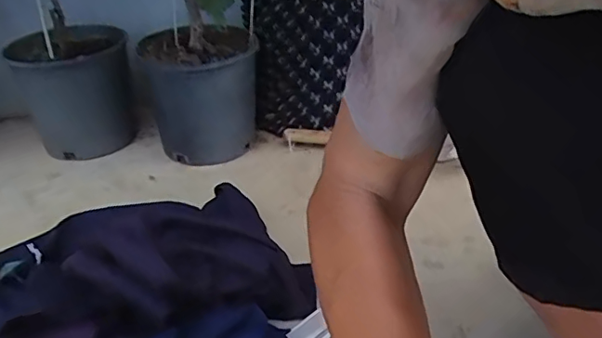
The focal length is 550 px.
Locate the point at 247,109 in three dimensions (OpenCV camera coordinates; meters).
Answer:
(-0.104, -0.116, 1.068)

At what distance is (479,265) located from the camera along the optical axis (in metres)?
0.756

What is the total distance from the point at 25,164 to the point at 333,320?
0.957 metres

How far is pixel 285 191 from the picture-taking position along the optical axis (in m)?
0.958

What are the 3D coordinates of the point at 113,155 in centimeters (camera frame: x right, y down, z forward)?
(-37.5, -2.7, 110.5)

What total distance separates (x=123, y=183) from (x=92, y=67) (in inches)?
9.24

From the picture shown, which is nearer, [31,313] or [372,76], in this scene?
[372,76]

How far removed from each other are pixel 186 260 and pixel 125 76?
624 mm

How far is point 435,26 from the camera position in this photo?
0.248 m

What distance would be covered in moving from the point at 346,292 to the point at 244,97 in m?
0.766

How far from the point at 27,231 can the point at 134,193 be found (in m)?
0.191

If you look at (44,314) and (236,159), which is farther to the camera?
(236,159)

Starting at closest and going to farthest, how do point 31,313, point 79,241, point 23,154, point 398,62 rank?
1. point 398,62
2. point 31,313
3. point 79,241
4. point 23,154

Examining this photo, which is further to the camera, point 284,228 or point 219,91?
point 219,91

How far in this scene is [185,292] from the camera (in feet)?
2.036

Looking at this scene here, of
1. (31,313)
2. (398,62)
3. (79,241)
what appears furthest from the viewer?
(79,241)

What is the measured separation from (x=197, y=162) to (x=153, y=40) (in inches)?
9.53

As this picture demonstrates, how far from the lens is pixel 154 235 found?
2.193 feet

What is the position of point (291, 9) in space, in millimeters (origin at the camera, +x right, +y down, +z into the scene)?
(-18, -287, 992)

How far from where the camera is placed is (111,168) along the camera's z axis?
1.066 m

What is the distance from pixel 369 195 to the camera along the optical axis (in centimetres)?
34.7

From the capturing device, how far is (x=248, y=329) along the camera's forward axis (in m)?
0.602

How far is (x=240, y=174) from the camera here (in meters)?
0.997
